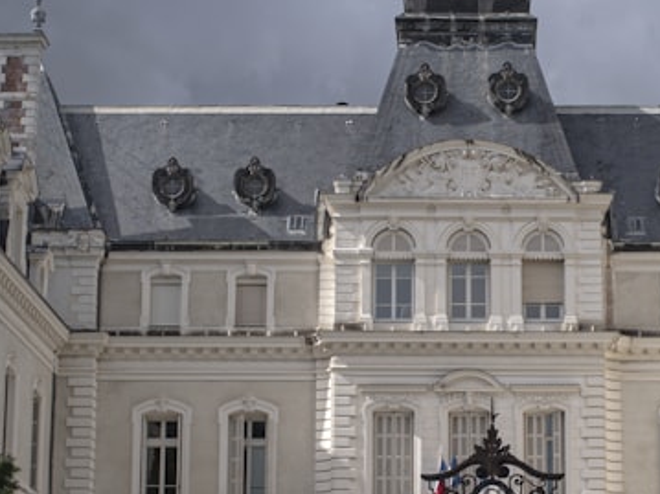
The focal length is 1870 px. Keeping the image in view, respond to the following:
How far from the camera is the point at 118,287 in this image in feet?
134

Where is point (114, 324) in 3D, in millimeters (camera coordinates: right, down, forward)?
(-4636, 1681, 40839)

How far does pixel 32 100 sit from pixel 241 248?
5.72 meters

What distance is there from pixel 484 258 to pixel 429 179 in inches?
79.3

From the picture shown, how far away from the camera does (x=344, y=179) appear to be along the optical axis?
39911 millimetres

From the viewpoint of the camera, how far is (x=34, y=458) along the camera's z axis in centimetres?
3823

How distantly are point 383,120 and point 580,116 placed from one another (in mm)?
5143

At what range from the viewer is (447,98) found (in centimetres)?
4116

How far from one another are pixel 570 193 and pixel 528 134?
7.49 feet

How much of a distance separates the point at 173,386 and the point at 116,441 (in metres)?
1.69

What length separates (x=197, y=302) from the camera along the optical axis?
40.9 meters

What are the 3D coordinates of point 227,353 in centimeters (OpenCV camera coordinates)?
(-220, 230, 4037)

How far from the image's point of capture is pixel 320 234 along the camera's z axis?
133ft

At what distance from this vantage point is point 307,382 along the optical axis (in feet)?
132

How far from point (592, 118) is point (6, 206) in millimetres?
14008

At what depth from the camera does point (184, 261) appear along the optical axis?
134ft

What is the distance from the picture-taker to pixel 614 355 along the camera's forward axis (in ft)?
129

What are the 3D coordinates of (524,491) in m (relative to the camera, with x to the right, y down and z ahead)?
(3.66, 4.60, 34.88)
